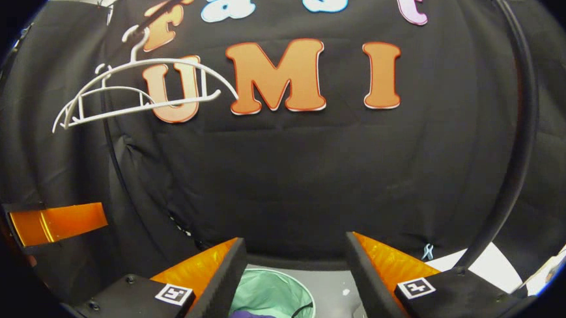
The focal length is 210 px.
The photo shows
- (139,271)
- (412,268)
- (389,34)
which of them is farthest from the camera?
(139,271)

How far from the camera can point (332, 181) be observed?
0.913 m

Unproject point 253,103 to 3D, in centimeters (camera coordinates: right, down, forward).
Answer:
(-11.4, -24.4, 77.6)

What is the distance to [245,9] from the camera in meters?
0.651

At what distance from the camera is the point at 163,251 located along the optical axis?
0.916 metres

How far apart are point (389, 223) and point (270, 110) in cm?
89.7

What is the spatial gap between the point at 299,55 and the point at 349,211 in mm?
833

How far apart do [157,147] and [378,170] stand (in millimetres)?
1092

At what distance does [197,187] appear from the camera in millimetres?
1003

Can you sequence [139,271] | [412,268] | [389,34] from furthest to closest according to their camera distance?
1. [139,271]
2. [389,34]
3. [412,268]

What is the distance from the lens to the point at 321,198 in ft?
3.131

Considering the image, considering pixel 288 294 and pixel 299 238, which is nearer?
pixel 288 294

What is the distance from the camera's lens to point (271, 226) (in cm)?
106.5

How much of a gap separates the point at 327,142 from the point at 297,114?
0.179 metres

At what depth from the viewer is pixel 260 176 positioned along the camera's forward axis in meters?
0.929

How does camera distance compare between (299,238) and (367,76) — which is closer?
(367,76)

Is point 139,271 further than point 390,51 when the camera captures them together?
Yes

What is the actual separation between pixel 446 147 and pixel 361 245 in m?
0.985

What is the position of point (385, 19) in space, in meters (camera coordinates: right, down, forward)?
(0.429, -0.663, 0.614)

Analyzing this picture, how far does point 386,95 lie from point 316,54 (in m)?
0.338

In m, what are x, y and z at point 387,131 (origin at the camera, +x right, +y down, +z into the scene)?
(0.442, -0.129, 0.800)

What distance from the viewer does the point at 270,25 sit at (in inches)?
26.50

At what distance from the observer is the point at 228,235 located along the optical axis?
1.124 meters
